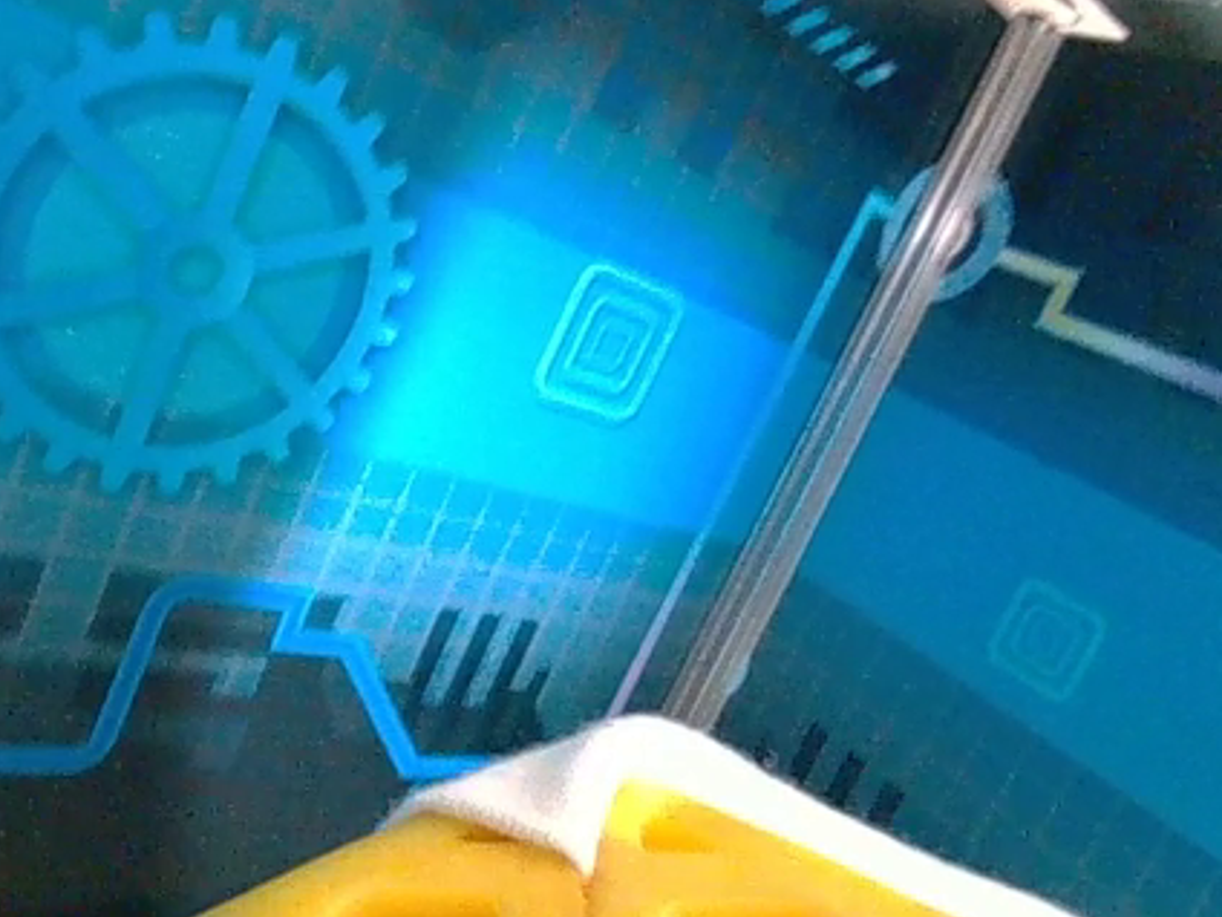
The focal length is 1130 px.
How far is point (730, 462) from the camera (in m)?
1.003
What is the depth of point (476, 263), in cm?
76.7
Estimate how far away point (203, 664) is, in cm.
77.0
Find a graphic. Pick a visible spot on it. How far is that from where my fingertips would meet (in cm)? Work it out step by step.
Where the fingertips would meet: at (585, 837), depth ≈ 9.3 cm
Graphic: at (177, 275), depth ≈ 65.1 cm
Ahead = object depth - fingertip depth = 65.1 - 9.3 = 55.8 cm
Right of the fingertips ≈ -23.0 cm
Down from the fingertips ≈ -12.1 cm
Total distance = sqrt(ahead^2 + right^2 + down^2) = sqrt(55.8^2 + (-23.0)^2 + (-12.1)^2) = 61.6 cm
